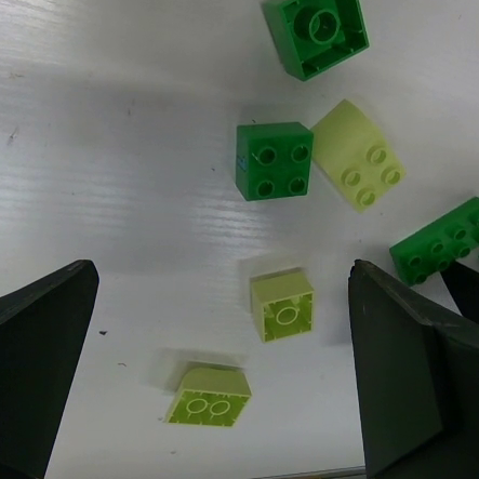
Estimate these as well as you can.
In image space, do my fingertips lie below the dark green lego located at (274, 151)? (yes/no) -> yes
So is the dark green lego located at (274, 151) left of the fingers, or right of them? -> right
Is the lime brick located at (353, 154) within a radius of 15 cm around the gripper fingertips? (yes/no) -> yes
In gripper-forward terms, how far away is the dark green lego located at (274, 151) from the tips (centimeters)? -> 6.3 cm
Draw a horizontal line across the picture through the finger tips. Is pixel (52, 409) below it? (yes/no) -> yes
